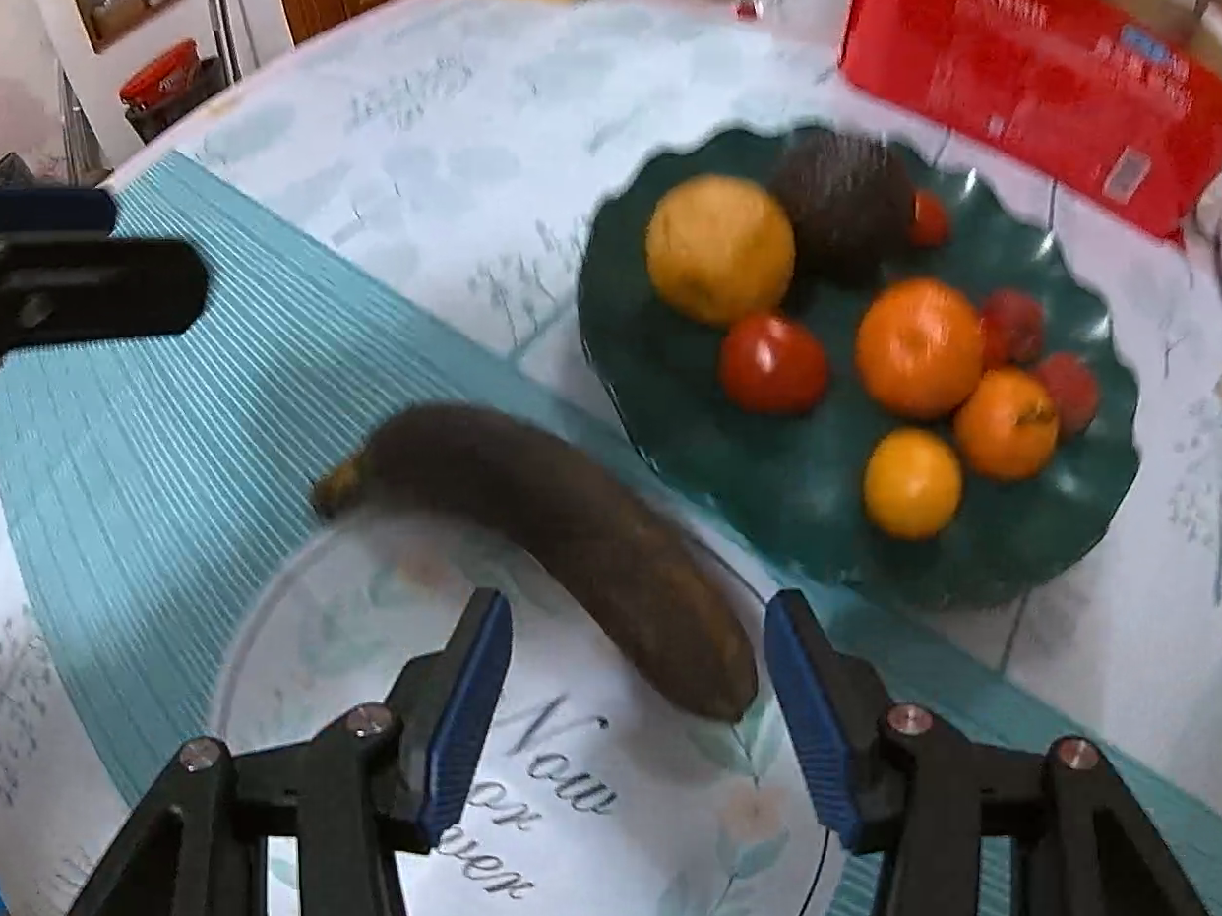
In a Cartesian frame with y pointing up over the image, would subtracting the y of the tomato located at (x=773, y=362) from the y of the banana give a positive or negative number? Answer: negative
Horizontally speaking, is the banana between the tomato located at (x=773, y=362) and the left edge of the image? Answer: yes
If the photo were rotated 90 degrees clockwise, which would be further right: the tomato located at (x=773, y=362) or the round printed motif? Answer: the tomato
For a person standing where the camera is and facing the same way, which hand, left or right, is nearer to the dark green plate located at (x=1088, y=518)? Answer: right
